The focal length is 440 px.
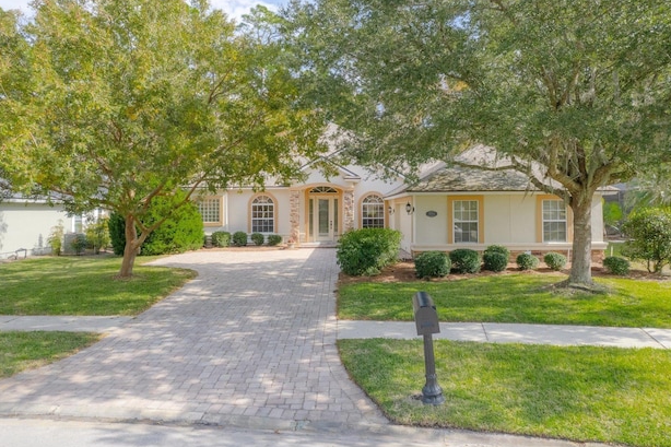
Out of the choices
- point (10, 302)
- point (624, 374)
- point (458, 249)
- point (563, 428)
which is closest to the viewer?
point (563, 428)

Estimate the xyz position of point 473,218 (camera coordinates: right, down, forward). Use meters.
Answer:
(4.80, -0.19, 15.28)

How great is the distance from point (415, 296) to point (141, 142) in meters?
7.41

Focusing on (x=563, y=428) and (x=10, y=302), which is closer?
(x=563, y=428)

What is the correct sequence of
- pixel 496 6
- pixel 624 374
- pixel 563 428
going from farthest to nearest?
pixel 496 6, pixel 624 374, pixel 563 428

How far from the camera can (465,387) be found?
512 centimetres

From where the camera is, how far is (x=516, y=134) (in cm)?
749

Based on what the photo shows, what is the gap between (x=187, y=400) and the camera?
4.98 m

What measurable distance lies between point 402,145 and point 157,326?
5984 mm

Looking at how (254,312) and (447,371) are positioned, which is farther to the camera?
(254,312)

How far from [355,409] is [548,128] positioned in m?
5.32

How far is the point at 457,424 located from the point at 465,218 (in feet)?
38.0

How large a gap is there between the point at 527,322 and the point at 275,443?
5548 mm

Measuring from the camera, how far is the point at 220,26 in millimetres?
10512

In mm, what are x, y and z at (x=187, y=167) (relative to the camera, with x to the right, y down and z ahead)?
(-3368, -1270, 10100)

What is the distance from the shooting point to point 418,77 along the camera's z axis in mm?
7976

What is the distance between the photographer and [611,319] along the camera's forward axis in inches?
314

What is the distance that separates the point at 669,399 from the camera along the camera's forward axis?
4753mm

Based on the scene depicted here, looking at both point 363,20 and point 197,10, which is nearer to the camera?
point 363,20

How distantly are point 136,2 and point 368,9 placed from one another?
16.8 ft

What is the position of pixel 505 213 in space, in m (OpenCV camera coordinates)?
(5.86, -0.34, 15.15)

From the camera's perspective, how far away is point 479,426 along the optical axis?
433 centimetres

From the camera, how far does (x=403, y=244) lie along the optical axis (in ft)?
62.3
